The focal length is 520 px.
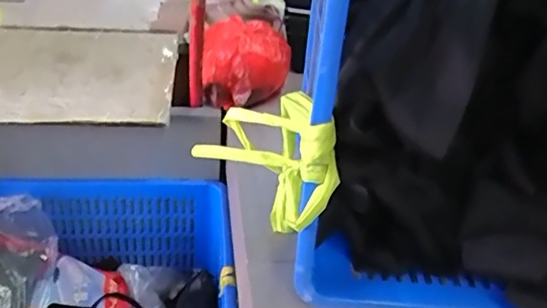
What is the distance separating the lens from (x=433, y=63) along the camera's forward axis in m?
0.459

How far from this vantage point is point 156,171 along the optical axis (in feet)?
3.201

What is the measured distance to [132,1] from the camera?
2044mm

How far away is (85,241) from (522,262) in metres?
0.768

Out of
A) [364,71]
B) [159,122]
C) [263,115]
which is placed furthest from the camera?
[159,122]

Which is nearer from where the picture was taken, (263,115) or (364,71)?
(364,71)

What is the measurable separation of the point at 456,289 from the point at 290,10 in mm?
684

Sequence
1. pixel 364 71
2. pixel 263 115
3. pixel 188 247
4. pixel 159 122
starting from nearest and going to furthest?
1. pixel 364 71
2. pixel 263 115
3. pixel 159 122
4. pixel 188 247

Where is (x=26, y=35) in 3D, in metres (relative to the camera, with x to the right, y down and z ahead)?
(-0.572, -0.276, 1.213)

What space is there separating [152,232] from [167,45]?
40.6cm

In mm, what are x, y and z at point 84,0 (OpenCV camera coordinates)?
(-570, -463, 1576)

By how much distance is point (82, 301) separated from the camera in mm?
916

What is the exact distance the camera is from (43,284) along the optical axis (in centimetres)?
91.5

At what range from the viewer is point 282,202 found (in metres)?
0.629

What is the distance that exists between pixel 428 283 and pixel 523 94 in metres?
0.221

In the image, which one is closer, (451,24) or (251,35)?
(451,24)

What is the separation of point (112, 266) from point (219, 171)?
0.969 ft

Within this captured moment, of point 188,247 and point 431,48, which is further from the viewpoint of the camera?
point 188,247

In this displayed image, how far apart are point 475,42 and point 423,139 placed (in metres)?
0.098

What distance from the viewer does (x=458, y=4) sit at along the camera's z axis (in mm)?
450

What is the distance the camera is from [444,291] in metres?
0.568

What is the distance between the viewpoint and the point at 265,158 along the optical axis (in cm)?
49.6

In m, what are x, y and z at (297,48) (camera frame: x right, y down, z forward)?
(0.049, -0.211, 1.051)
